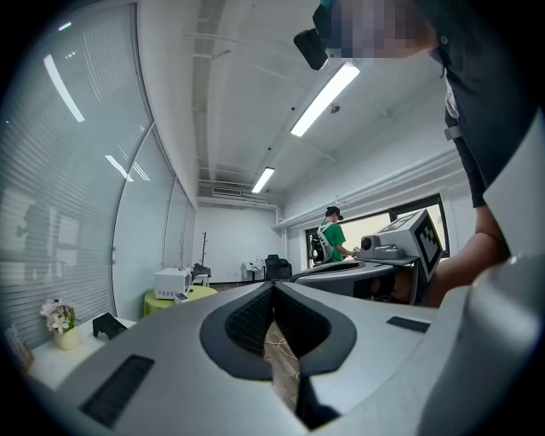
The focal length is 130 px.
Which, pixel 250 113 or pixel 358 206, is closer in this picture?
pixel 250 113

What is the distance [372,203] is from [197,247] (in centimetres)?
429.0

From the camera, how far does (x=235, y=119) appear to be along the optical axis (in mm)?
1920

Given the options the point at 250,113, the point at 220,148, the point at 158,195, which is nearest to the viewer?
the point at 158,195

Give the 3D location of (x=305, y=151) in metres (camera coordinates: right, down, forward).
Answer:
(0.713, -1.508, 2.567)

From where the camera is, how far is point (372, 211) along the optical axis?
208.0cm

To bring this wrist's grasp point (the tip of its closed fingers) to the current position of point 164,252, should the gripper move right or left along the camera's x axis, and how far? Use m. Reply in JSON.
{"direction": "left", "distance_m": 1.474}

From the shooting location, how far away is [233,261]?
3706 mm

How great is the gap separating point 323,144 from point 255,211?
9.520 ft

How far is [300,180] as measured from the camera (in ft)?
11.814

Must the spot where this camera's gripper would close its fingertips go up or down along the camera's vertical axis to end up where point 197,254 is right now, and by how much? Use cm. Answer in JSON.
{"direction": "down", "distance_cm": 89.3}

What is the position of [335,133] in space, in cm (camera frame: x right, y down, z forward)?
(120.4, -168.0, 206.9)

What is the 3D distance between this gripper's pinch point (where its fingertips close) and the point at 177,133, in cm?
222.9

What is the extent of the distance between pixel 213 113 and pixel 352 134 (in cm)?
256.7

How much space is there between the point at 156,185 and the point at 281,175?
2.884 metres

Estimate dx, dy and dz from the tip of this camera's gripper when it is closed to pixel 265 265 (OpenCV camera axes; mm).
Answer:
(-223, 1301, 3665)

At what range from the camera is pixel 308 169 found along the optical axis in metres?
3.131

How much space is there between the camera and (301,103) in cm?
163.7

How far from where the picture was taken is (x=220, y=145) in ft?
8.088

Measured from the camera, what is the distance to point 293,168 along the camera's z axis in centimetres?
312.2

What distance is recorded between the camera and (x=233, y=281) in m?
3.566

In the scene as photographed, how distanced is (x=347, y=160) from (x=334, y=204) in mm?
984

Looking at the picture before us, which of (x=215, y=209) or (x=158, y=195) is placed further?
(x=215, y=209)

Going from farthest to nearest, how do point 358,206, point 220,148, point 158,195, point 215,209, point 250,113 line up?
point 215,209 → point 220,148 → point 358,206 → point 250,113 → point 158,195

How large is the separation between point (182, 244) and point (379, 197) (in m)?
3.841

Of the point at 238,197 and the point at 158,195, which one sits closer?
the point at 158,195

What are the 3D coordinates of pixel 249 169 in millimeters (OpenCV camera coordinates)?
(-624, -1379, 3295)
